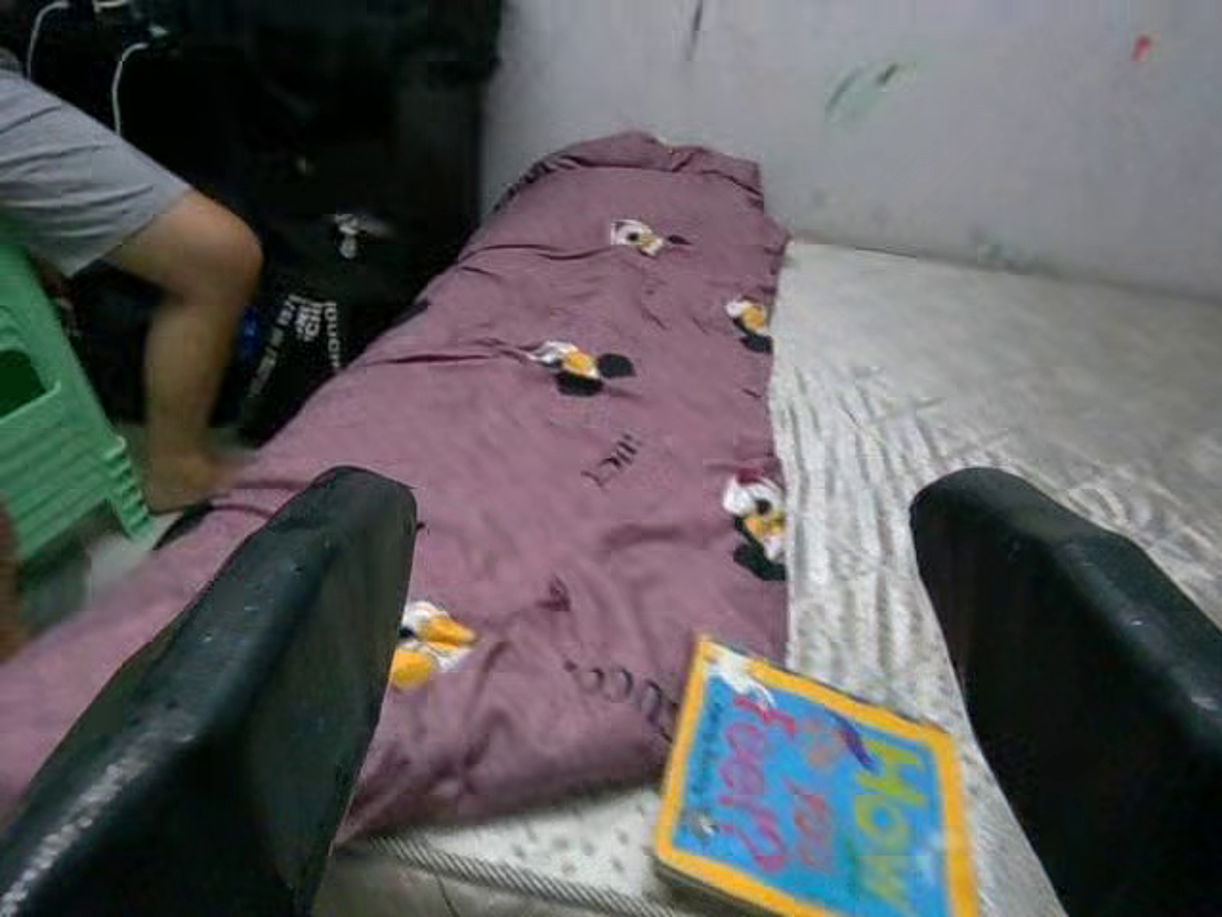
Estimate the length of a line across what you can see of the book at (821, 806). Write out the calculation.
Actual size ≈ 18.2 cm
Edges: (673, 752), (970, 862)
Size in pixels = √((970 − 673)² + (862 − 752)²) = 317 px
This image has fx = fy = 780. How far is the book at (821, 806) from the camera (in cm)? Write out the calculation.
Depth = focal length × actual size / size in pixels = 780 × 18.2 / 317 = 44.8 cm
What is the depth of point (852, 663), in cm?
58.1
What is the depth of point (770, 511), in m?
0.702
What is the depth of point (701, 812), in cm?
42.8
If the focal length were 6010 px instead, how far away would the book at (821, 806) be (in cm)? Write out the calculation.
Depth = focal length × actual size / size in pixels = 6010 × 18.2 / 317 = 345.1 cm
